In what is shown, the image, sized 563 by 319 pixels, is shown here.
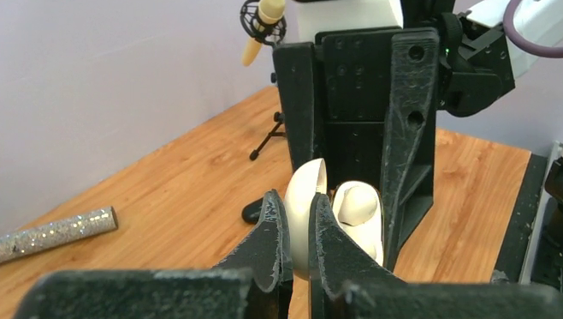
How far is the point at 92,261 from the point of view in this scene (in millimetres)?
592

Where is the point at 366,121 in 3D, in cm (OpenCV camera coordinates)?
(4.9, -2.2, 20.8)

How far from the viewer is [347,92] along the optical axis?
0.20m

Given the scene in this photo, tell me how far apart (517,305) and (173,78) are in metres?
0.87

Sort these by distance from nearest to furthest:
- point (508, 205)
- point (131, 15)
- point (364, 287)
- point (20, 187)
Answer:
point (364, 287) < point (508, 205) < point (20, 187) < point (131, 15)

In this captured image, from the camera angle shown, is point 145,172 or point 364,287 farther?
point 145,172

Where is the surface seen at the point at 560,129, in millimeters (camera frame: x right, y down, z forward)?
(590, -64, 736)

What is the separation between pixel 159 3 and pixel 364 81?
684mm

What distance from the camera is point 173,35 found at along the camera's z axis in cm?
80.3

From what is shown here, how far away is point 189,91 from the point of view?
879 mm

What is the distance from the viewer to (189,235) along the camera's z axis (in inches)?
24.55

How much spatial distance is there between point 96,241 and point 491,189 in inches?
27.35

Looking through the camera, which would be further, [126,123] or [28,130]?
[126,123]

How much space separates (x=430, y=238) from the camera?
1.867 feet

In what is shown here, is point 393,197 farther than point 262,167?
No

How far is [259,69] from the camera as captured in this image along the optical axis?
3.465 feet

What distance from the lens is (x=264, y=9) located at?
69.3 cm

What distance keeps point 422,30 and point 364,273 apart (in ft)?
0.48

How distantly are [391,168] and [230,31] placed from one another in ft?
2.75

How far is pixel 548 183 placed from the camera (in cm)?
48.9

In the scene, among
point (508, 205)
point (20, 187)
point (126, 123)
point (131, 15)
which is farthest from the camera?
point (126, 123)

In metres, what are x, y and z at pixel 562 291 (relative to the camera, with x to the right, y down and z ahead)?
(0.368, 0.173, 0.457)

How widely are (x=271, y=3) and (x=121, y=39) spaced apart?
0.29m
